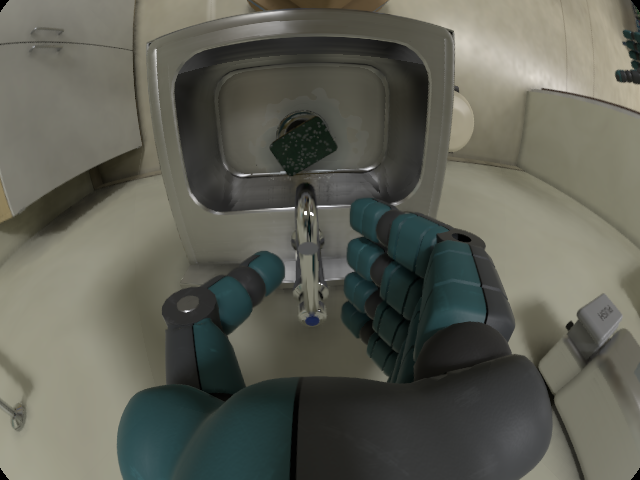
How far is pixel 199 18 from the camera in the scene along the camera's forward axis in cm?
66.5

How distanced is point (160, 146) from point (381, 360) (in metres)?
0.340

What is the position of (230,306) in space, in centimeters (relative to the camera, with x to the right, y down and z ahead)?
(-4.8, 3.6, 11.9)

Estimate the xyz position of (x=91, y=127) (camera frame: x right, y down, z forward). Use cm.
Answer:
(-92.5, -45.5, 55.7)

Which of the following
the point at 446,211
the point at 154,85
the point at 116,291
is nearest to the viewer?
the point at 154,85

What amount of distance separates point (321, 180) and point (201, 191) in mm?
193

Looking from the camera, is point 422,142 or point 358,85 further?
point 358,85

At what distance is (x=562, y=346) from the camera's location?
13.9 cm

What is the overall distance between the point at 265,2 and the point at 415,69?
2.673ft

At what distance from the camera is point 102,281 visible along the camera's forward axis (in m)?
0.318

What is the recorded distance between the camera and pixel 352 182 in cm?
37.9

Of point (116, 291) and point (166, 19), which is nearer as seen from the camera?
point (116, 291)

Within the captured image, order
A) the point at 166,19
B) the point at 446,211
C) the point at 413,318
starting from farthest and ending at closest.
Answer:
1. the point at 166,19
2. the point at 446,211
3. the point at 413,318

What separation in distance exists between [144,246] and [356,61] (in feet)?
1.801

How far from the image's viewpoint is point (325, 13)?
0.591 ft

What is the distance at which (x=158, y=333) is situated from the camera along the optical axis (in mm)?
244

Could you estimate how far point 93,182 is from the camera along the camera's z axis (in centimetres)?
94.3

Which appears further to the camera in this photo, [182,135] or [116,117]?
[116,117]

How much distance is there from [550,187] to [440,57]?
1318mm

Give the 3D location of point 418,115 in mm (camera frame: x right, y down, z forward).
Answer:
(135, -171, 275)

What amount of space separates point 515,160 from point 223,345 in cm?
181.7

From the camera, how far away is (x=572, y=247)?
14.83 inches

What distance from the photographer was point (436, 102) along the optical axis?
0.243 m
